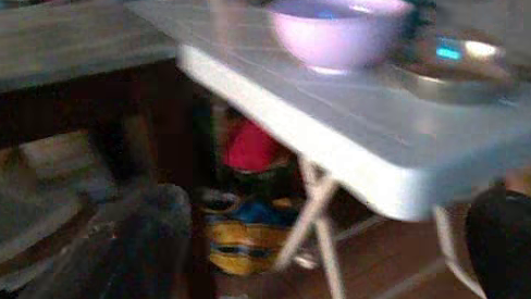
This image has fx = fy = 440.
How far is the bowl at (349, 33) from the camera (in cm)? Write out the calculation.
Actual size ≈ 13.3 cm
Endpoints: (275, 33), (403, 33)
Size in the image = 403 - 275 = 128 px
Depth = focal length * actual size / size in the image = 440 * 13.3 / 128 = 45.7 cm
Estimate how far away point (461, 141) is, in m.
0.36
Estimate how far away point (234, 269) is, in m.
1.03
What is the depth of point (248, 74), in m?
0.49
